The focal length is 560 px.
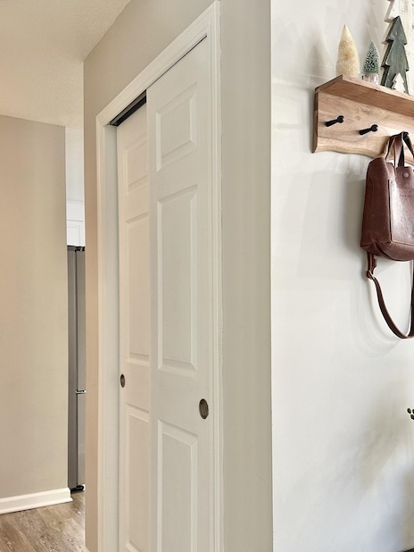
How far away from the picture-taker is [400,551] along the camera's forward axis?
1.59 meters

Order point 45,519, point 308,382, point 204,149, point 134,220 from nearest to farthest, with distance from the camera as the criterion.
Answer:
point 308,382, point 204,149, point 134,220, point 45,519

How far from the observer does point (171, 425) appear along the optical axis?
189cm

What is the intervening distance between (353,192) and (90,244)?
4.96 ft

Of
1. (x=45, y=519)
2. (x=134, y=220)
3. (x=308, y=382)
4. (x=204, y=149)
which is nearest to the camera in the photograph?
(x=308, y=382)

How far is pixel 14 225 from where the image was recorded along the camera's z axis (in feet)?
11.7

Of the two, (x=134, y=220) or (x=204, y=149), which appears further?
(x=134, y=220)

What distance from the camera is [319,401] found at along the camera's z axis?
147cm

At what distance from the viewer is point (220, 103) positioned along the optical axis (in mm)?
1653

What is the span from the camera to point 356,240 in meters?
1.58

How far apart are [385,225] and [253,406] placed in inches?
23.1

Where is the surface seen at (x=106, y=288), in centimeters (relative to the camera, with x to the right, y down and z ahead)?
(-45, 6, 255)

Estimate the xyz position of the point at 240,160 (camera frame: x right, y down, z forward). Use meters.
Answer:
(0.09, -0.31, 1.56)

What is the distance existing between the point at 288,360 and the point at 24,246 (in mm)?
2602

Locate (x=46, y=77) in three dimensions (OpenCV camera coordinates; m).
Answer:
(-0.84, -1.04, 3.06)

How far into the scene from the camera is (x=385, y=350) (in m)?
1.61

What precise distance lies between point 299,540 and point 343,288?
2.21 feet

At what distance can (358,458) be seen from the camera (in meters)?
1.53

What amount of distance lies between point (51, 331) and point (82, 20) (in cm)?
193

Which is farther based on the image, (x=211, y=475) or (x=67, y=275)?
(x=67, y=275)

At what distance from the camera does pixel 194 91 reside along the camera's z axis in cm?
181

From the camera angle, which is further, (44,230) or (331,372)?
(44,230)

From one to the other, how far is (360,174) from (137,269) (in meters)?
1.05
